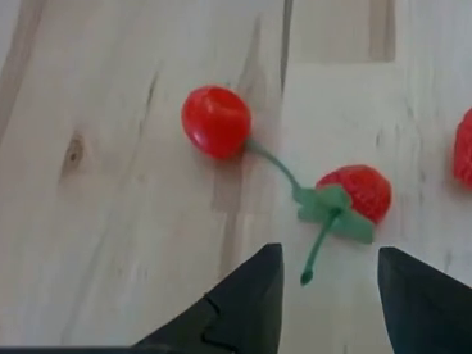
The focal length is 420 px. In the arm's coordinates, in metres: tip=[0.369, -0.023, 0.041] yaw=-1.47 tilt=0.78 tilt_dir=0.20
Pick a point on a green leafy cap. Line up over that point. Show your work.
Green leafy cap: at (357, 225)
Where the gripper would land: (333, 285)
Offset right in the image ≈ 0.009 m
Offset up in the image ≈ 0.017 m
Image right, in the arm's axes = (cos(yaw), sin(yaw)) = (cos(-1.47), sin(-1.47)) = (0.101, -0.995)
Image up, in the arm's axes = (-sin(yaw), cos(yaw)) = (0.995, 0.101)
Move = offset right × image right + offset up × image up = 0.009 × (0.101, -0.995) + 0.017 × (0.995, 0.101) = (0.018, -0.007) m
Goal = tip + move = (0.369, -0.023) + (0.018, -0.007) = (0.387, -0.030) m
Length of the move = √(0.018² + (-0.007)²) = 0.019 m
Lined up before the move (within 0.02 m)? 0.019 < 0.02, so yes
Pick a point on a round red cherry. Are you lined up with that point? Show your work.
Round red cherry: at (216, 123)
Where the gripper would land: (333, 285)
Offset right in the image ≈ -0.038 m
Offset up in the image ≈ 0.052 m
Image right, in the arm's axes = (cos(yaw), sin(yaw)) = (cos(-1.47), sin(-1.47)) = (0.101, -0.995)
Image up, in the arm's axes = (-sin(yaw), cos(yaw)) = (0.995, 0.101)
Move = offset right × image right + offset up × image up = -0.038 × (0.101, -0.995) + 0.052 × (0.995, 0.101) = (0.048, 0.043) m
Goal = tip + move = (0.369, -0.023) + (0.048, 0.043) = (0.417, 0.020) m
Length of the move = √(0.048² + 0.043²) = 0.064 m
Lined up (within 0.02 m)? 0.064 ≥ 0.02, so no
